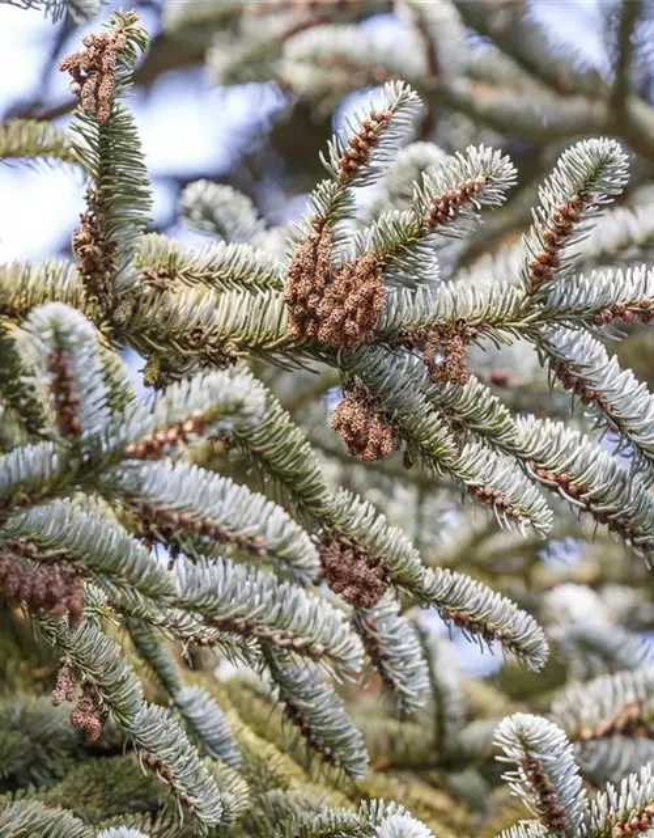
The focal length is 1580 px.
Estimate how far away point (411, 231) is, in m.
0.530
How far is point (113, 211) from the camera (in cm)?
53.3
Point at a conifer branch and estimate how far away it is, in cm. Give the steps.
Position in the image: (110, 161)
Endpoints: (113, 15), (118, 324)
Apparent size = √((118 − 113)² + (324 − 15)²) = 309 px
Real size ≈ 10.3 cm
Depth = focal length × real size / apparent size = 1580 × 10.3 / 309 = 52.7 cm
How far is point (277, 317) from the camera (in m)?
0.548
